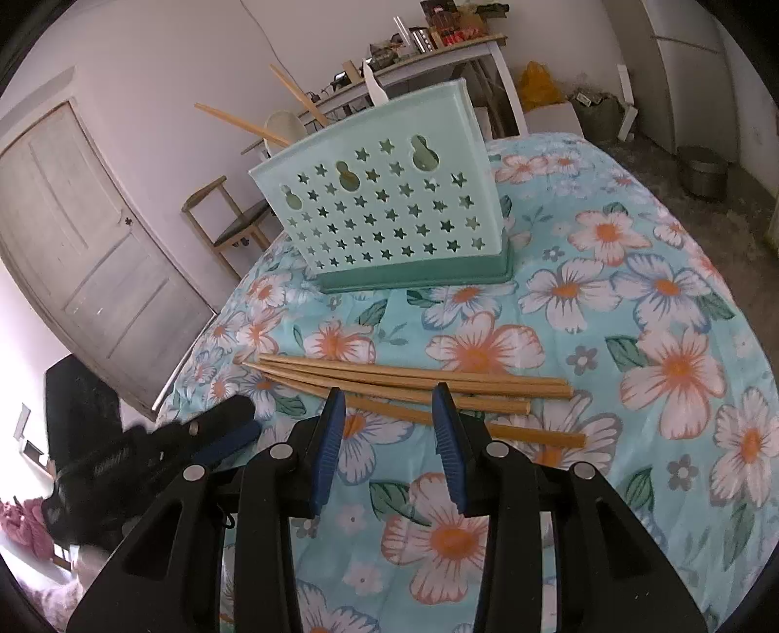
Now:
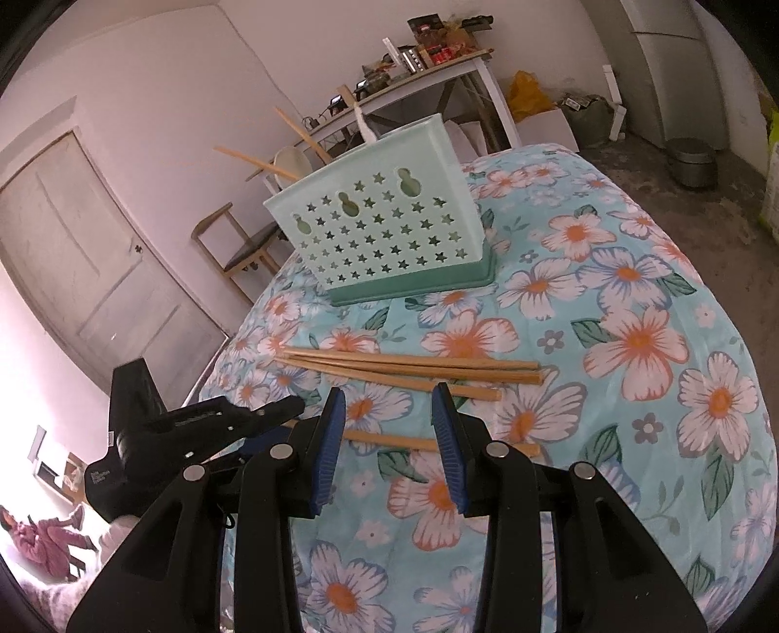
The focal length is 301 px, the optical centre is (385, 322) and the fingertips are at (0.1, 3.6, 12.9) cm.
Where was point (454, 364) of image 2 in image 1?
[465, 379]
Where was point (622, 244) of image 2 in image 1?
[659, 252]
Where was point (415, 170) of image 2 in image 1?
[432, 139]
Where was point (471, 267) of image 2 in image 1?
[488, 260]
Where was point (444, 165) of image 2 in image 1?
[468, 137]
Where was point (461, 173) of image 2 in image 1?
[484, 150]
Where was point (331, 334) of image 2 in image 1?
[319, 329]
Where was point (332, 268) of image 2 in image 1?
[324, 249]
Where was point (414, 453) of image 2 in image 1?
[414, 487]
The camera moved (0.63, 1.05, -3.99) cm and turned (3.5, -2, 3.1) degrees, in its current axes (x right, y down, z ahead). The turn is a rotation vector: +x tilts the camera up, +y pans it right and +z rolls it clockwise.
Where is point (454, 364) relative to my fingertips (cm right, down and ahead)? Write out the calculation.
Same point in image 1: (465, 379)
Lens distortion: small
With the camera's turn undone = (465, 379) rotated by (-3.5, 2, -3.1) degrees = (481, 394)
Disparity in y = 394 − 364 = 30 px
Pixels from centre = 394 − 322 = 72 px
Depth = (focal length × move down − pixels from centre × move ahead) / disparity = (301 × 1.05 − 72 × (-3.99)) / 30 = (316.05 − (-287.28)) / 30 = 603.33 / 30 = 20.1 cm
Right of the camera = (x − centre x) × depth / focal length = (454 − 385) × 20.1 / 301 = 4.6 cm
Down from the camera = (y − centre y) × depth / focal length = (364 − 322) × 20.1 / 301 = 2.8 cm
From the fingertips = (right, down, depth) − fingertips = (4.6, 2.8, 20.1) − (0.1, 3.6, 12.9) = (4.5, -0.8, 7.2) cm
Between the fingers? no
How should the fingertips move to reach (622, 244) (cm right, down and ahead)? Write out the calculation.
Same point in image 1: (659, 252)
Lens distortion: too large to triangulate
Depth by eye ≈ 17.4 cm
Right of the camera ≈ 18.5 cm
Down from the camera ≈ -6.0 cm
From the fingertips = (right, down, depth) − fingertips = (18.5, -6.0, 17.4) − (0.1, 3.6, 12.9) = (18.4, -9.6, 4.5) cm
Between the fingers? no
